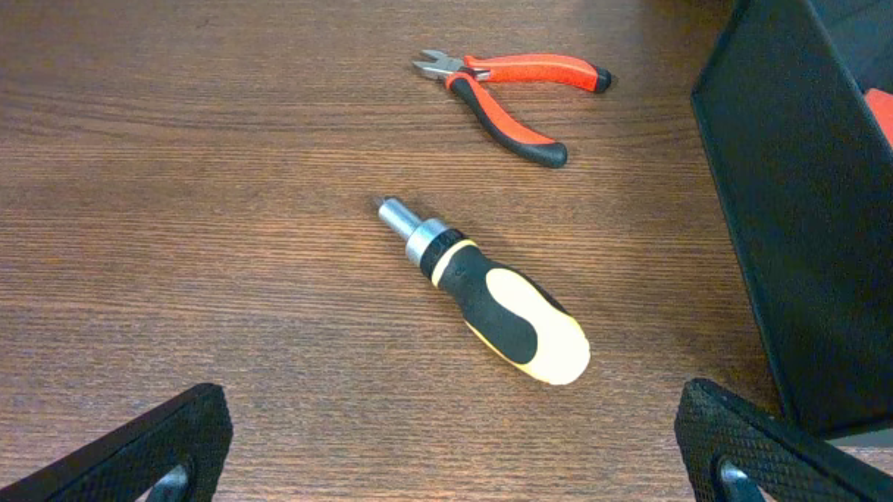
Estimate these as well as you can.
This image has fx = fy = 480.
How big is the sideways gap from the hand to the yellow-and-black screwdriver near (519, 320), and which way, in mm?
right by 23 mm

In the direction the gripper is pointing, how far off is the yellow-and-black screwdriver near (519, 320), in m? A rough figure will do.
roughly 0.07 m

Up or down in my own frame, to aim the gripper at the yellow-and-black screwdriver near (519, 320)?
down

